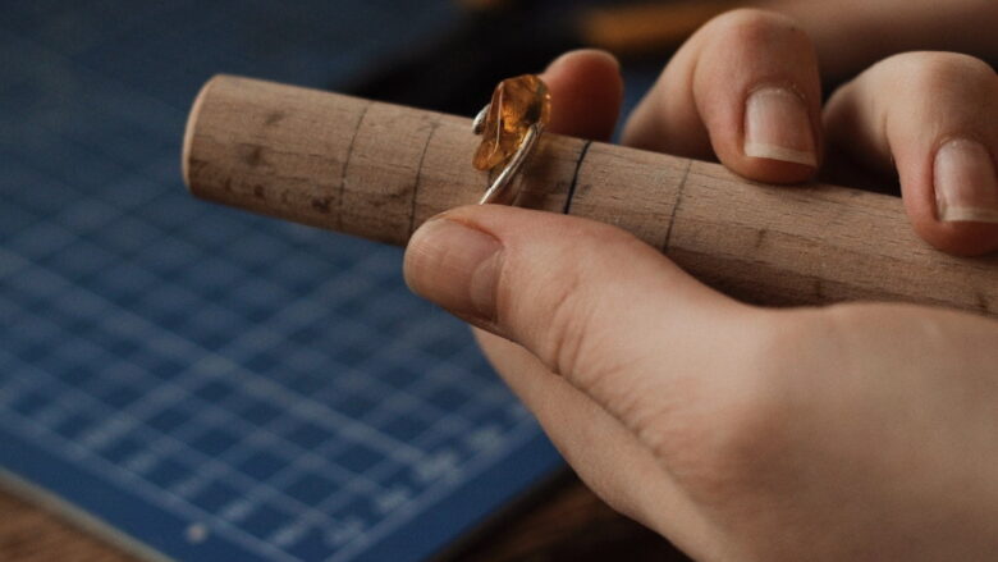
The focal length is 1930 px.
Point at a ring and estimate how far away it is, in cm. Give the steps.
Pixel: (511, 131)
Edge pixels: (486, 202), (529, 74)
Span in the image = √((529 − 486)² + (202 − 74)²) = 135 px
True span ≈ 2.1 cm
Depth = focal length × true span ÷ span in the image = 1930 × 2.1 ÷ 135 = 30.0 cm
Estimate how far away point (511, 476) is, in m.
0.393
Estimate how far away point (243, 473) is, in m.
0.398
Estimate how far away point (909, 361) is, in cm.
25.9
